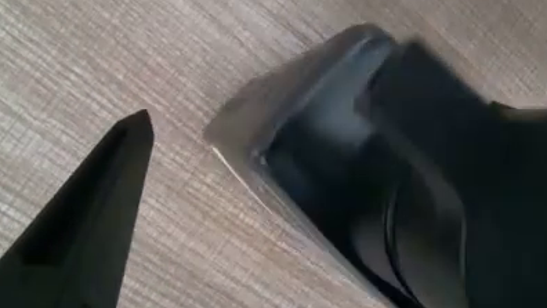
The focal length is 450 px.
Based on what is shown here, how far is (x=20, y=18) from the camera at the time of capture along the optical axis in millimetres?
154

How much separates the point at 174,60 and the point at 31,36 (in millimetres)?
49

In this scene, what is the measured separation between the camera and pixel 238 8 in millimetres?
171

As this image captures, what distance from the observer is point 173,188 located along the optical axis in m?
0.175

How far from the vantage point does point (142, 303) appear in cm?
17.6

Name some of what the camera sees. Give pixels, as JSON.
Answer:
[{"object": "dark bottle", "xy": [312, 162]}]

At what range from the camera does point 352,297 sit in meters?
0.200

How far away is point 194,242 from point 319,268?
0.055 m

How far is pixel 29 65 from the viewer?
0.514 ft

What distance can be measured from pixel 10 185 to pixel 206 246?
7.4 centimetres

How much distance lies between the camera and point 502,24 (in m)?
0.192

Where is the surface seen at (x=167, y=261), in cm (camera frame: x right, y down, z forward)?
(-4.1, 4.2, 17.7)

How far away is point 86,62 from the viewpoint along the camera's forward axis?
161 millimetres

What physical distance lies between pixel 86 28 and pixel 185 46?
0.035 meters

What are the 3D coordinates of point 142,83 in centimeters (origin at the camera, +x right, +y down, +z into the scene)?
(-4.8, -2.6, 16.7)

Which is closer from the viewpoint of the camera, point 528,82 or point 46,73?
point 46,73
